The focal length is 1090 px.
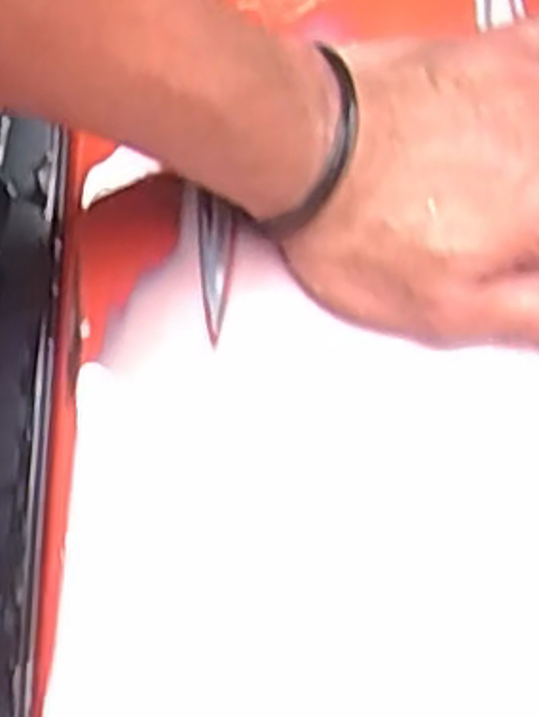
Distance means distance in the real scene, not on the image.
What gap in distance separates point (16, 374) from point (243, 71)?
147 mm

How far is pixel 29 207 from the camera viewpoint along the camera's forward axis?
39.1 centimetres

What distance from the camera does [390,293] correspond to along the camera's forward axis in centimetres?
35.1

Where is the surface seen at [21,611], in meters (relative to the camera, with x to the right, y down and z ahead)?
(-0.081, 0.080, 0.368)

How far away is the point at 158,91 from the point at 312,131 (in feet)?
0.196

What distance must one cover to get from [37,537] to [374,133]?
0.173 meters

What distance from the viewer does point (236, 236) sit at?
374 mm

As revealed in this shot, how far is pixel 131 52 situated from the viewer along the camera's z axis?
26.9cm

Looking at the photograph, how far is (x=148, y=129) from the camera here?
0.295 m

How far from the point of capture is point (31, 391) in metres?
0.383

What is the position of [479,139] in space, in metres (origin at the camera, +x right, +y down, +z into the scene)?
(0.066, -0.069, 0.340)

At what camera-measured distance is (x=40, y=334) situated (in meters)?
0.386

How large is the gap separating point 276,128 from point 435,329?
8.8 centimetres

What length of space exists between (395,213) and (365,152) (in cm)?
2.1

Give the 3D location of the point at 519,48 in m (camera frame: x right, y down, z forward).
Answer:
(0.086, -0.106, 0.367)

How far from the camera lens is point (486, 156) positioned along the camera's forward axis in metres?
0.340

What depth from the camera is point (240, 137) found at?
0.993 feet

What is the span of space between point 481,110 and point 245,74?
88 mm
